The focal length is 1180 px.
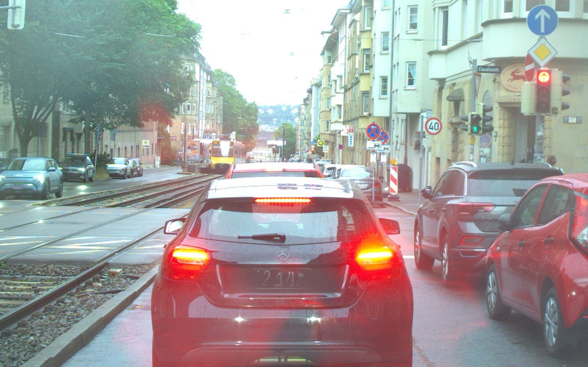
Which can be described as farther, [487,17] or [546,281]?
[487,17]

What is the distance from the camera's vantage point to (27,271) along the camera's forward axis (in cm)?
1659

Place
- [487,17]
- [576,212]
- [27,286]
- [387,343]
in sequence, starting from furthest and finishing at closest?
[487,17]
[27,286]
[576,212]
[387,343]

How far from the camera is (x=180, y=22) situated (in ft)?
246

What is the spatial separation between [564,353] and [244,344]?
2954mm

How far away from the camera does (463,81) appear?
45.8 meters

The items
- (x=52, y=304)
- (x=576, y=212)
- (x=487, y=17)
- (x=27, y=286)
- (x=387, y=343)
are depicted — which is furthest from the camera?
(x=487, y=17)

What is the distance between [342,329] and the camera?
746 cm

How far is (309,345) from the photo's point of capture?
294 inches

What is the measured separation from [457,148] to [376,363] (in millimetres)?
39566

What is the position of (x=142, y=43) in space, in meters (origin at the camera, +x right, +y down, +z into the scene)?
(-7.82, -7.18, 60.73)

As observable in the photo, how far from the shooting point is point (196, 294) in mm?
7581

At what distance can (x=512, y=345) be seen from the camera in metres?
10.1

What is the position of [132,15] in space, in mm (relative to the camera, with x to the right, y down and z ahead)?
(-7994, -8249, 58292)

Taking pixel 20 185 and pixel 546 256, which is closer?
pixel 546 256

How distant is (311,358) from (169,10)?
2690 inches

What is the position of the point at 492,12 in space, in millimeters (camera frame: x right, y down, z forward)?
(6958, -5953, 41267)

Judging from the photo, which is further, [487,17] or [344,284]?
[487,17]

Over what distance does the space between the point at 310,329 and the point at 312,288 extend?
0.85 ft

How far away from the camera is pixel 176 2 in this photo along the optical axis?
75833mm

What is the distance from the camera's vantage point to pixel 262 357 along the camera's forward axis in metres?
7.53

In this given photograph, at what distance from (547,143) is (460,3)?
10.6 m

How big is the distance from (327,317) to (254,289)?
502 mm
